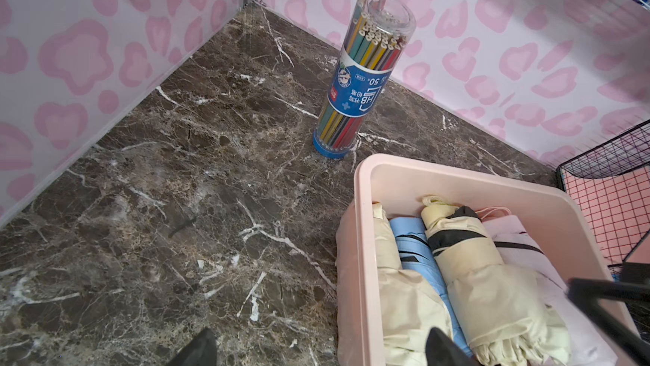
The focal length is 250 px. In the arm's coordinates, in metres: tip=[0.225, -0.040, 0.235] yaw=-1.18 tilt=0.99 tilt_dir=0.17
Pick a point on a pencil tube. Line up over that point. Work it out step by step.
Pencil tube: pixel (358, 83)
Where the gripper would land: (258, 340)
Gap right in the image ≈ 0.073 m
Gap up in the image ≈ 0.249 m
Image right, in the arm's axes = (cos(yaw), sin(yaw)) = (cos(-1.18), sin(-1.18)) = (0.381, -0.925)
Image up, in the arm's axes = (-sin(yaw), cos(yaw)) = (0.925, 0.381)
Move = gap right × image right + gap up × image up = 0.073 × (0.381, -0.925) + 0.249 × (0.925, 0.381) = (0.258, 0.027) m
Target = tip + move = (0.225, -0.040) + (0.258, 0.027) = (0.483, -0.013) m
Distance to move = √(0.258² + 0.027²) = 0.259 m
Lined up before the move (within 0.02 m)? 0.259 ≥ 0.02, so no
